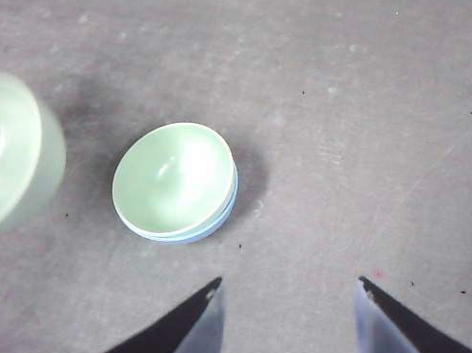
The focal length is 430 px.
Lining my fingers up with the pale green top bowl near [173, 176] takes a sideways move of 0.14 meters left.
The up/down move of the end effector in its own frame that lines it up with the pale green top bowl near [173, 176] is 0.09 meters down.
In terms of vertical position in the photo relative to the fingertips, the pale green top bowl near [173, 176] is further up.
